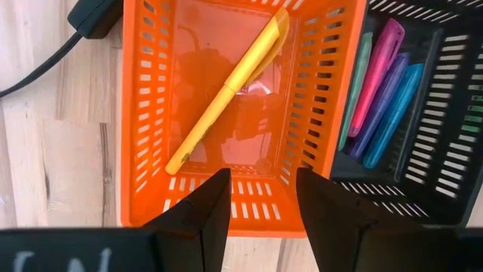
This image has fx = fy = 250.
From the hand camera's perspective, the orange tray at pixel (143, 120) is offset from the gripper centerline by 1.9 cm up.
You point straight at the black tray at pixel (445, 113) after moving 14.2 cm to the right and 1.1 cm up.
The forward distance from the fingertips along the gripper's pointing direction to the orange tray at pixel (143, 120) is 3.1 cm.
